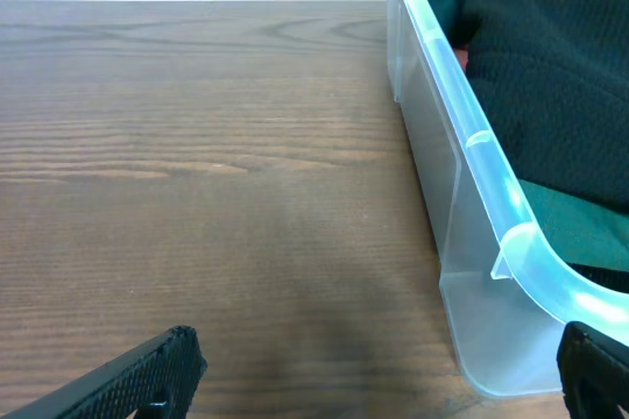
What is the fingertip distance to the container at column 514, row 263?
Looks like 4.4 cm.
